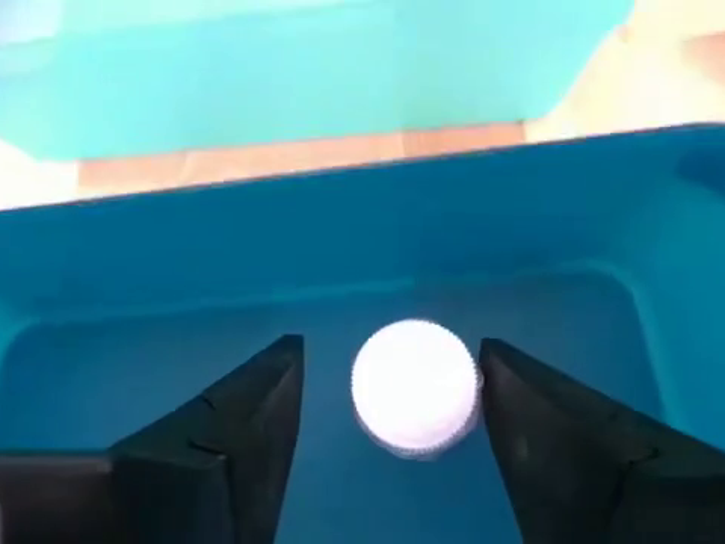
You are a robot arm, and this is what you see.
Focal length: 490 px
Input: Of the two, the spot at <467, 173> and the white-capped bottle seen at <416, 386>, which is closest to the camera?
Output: The white-capped bottle seen at <416, 386>, it seems.
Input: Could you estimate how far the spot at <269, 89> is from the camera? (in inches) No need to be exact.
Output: The camera is 7 in from the spot at <269, 89>.
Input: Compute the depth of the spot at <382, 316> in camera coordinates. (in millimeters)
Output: That's 174 mm.
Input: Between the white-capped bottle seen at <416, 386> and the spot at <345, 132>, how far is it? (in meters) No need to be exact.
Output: I get 0.13 m.
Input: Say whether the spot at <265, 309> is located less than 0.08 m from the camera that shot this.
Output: No.
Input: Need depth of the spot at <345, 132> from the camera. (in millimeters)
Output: Around 199 mm.
